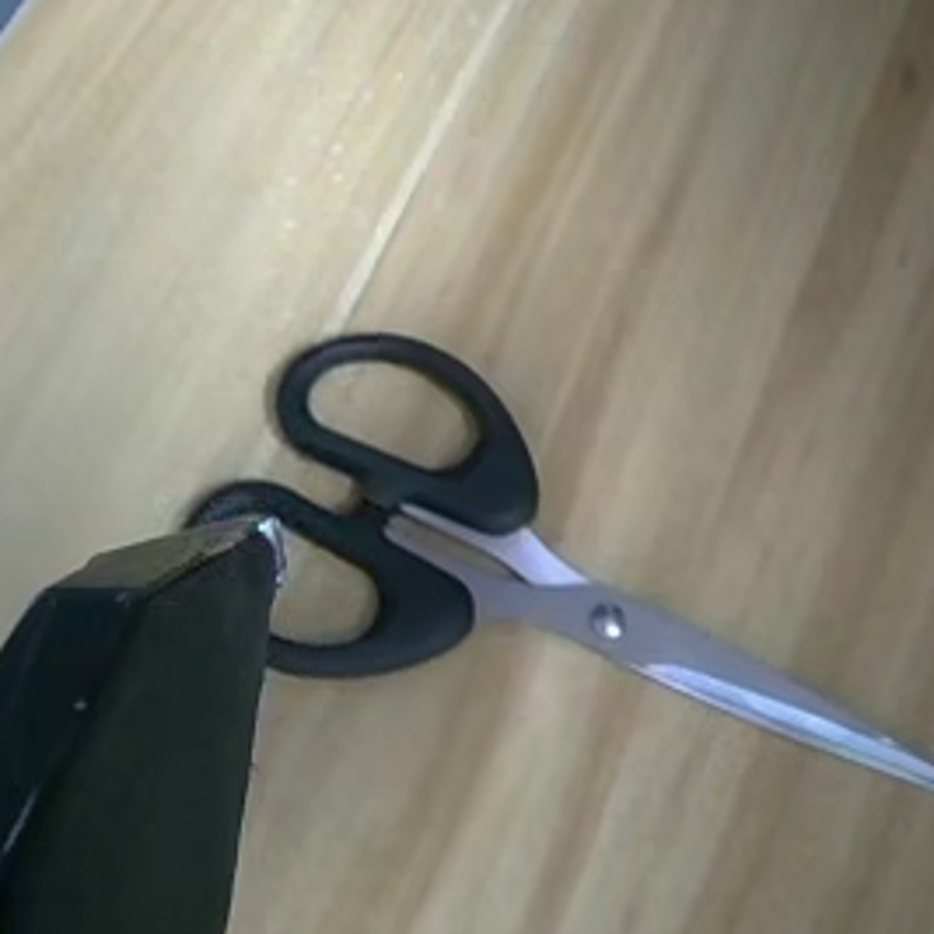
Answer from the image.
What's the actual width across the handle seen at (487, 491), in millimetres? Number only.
31

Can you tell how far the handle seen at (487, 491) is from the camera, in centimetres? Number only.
25.0

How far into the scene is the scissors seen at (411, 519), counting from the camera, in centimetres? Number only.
25.3

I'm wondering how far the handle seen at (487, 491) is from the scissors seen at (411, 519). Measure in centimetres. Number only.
1.5

